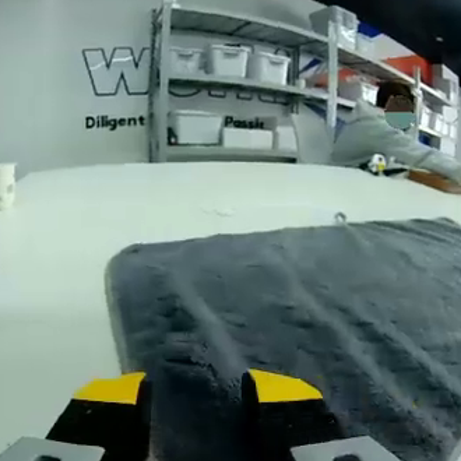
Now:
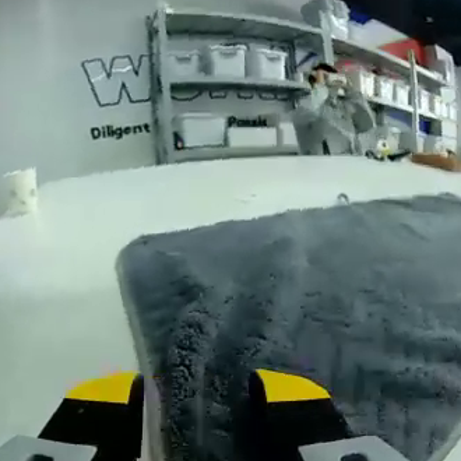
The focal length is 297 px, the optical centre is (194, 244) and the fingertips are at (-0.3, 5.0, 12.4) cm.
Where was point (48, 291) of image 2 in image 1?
[27, 299]
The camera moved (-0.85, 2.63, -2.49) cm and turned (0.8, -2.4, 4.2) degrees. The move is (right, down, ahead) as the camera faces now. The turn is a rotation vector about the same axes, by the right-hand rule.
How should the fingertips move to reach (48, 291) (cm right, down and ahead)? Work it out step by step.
Same point in image 1: (27, 299)
Lens distortion: too large to triangulate
Depth ≈ 23.9 cm
Right of the camera ≈ -13.0 cm
Down from the camera ≈ 4.2 cm
Offset = (right, down, depth) − fingertips = (-13.0, 4.2, 23.9) − (-0.3, 5.0, 12.4) = (-12.7, -0.8, 11.5) cm
If I closed now, would that point be between the fingertips? no
